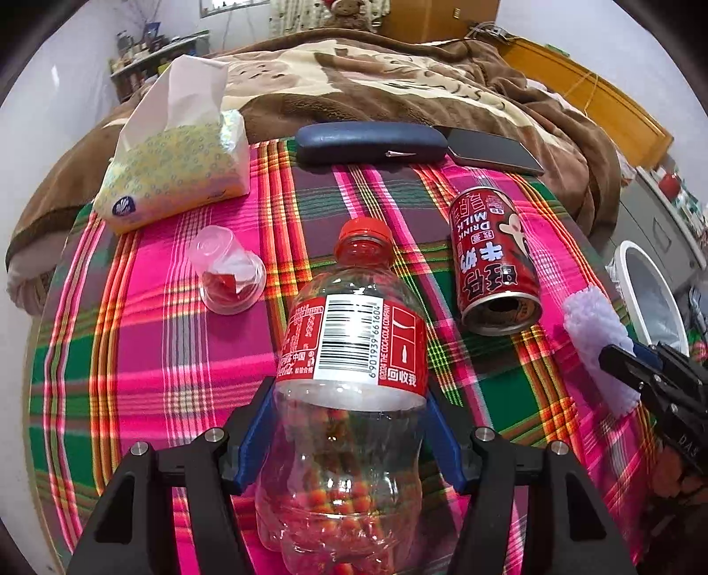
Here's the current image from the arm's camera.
Prompt: When you look at this photo, can you tell me which of the two, the red milk-drink can or point (392,162), is positioned farther away from the camera that took it? Answer in a sentence.
Response: It would be point (392,162).

Prompt: What distance is point (352,354) from the camera at? Tell me briefly.
Response: Looks like 3.5 in.

Prompt: Give a pixel on a phone, and its distance along the optical axis in inches.
Response: (491,155), 9.8 in

Prompt: How far back from the lens is the tissue pack? Answer in a sentence.
Response: The camera is 6.1 in from the tissue pack.

